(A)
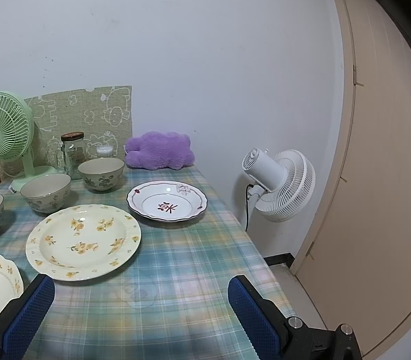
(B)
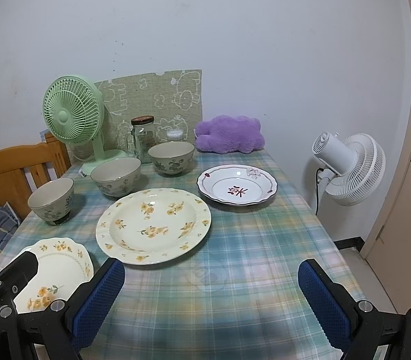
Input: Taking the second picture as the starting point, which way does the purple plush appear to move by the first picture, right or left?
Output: left
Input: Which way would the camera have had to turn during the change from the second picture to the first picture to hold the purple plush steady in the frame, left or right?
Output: left
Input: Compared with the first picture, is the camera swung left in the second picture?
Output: yes
